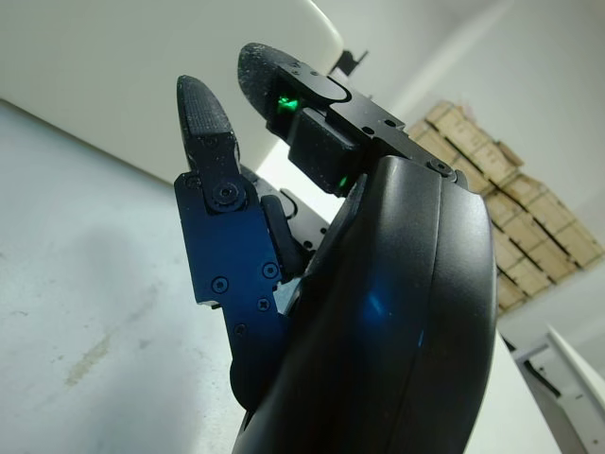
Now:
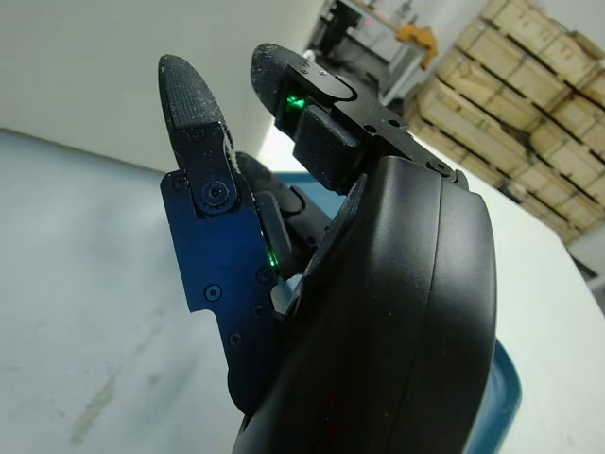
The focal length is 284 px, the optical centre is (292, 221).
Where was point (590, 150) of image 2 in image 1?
[509, 239]
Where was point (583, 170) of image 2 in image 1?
[504, 255]
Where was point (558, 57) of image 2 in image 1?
[485, 159]
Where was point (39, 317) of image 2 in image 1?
[47, 272]
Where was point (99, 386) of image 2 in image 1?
[96, 340]
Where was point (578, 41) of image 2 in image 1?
[501, 148]
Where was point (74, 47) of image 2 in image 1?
[126, 65]
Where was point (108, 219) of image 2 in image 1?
[115, 207]
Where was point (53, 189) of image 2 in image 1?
[69, 173]
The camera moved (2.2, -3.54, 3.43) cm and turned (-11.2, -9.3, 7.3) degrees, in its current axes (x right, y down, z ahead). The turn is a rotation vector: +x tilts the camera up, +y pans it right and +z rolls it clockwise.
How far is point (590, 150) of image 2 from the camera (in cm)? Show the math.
Match in image 1: (509, 239)
Lens distortion: too large to triangulate
Depth ≈ 265.9 cm
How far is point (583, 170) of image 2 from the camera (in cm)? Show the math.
Match in image 1: (504, 255)
Lens distortion: too large to triangulate
Depth ≈ 276.1 cm
